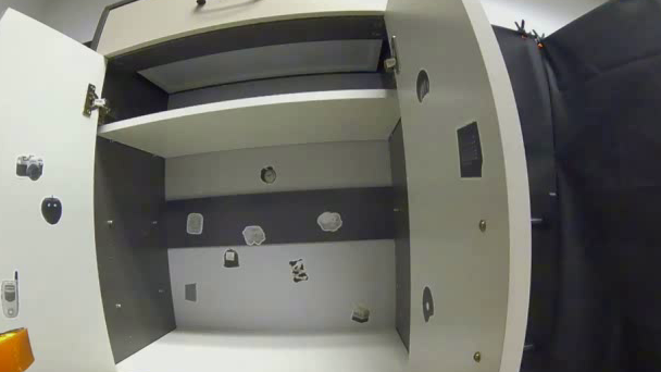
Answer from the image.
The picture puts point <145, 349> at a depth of 0.526 metres.
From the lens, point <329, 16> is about 0.504 metres away.
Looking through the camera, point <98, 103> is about 0.478 metres away.
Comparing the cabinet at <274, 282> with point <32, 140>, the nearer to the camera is point <32, 140>.
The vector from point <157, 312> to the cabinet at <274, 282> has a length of 0.268 metres.
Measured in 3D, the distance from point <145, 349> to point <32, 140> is 0.477 metres.
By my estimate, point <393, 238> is 0.713 metres from the camera.
